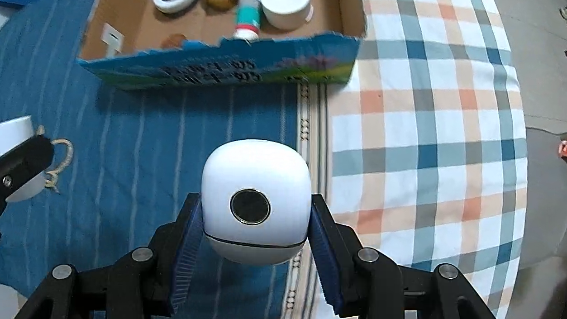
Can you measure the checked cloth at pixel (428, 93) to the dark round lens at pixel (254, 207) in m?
0.307 meters
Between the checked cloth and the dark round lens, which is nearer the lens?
the dark round lens
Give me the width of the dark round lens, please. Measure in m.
0.015 meters
